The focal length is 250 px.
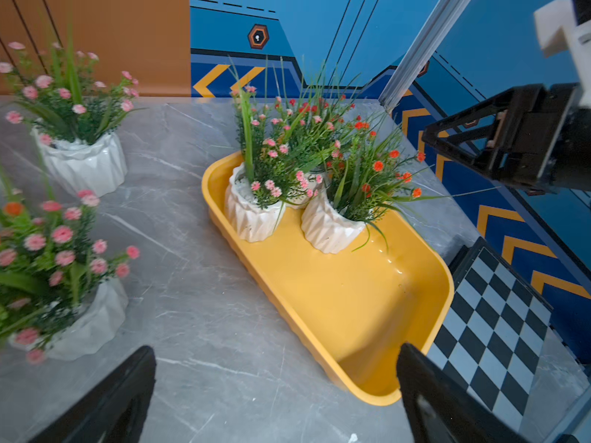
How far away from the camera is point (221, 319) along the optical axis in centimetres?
31.7

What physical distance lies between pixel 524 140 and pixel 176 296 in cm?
38.0

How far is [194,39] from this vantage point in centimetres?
45.3

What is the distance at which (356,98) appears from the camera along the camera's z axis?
763 millimetres

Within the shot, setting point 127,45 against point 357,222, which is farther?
point 127,45

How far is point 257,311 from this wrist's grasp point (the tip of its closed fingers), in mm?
256

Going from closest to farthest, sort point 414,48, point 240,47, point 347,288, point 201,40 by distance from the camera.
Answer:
point 347,288
point 201,40
point 240,47
point 414,48

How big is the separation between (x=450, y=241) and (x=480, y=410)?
545 millimetres

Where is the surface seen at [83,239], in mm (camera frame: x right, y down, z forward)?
(-173, 14, 190)

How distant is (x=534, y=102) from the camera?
0.204 m

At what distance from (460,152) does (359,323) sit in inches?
9.91

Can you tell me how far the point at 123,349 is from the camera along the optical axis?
0.877ft

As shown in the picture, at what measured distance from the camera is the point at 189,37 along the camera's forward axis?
445mm

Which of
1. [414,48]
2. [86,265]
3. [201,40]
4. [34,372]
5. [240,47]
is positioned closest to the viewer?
[86,265]

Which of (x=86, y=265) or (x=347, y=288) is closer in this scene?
(x=86, y=265)

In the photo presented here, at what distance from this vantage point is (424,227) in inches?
21.21

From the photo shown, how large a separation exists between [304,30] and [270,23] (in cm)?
8.1

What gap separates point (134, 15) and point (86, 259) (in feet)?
1.368

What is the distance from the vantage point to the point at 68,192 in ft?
1.059

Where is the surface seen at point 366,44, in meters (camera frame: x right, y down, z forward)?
(0.176, -0.415, 0.627)

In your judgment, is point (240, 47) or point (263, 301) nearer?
point (263, 301)

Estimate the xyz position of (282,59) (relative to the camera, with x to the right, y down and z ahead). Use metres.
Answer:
(-0.033, -0.347, 0.559)

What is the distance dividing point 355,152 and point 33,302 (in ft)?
1.082

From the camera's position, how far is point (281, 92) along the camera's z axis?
62.9 cm

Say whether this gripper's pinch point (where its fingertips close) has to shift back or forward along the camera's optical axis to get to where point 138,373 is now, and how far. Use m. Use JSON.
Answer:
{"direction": "back", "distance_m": 0.019}

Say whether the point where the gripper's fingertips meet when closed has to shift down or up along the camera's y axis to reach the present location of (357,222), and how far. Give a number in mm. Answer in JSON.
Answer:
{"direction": "up", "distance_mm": 48}

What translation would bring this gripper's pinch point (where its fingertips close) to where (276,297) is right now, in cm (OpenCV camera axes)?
(-1.6, 3.3, 19.0)
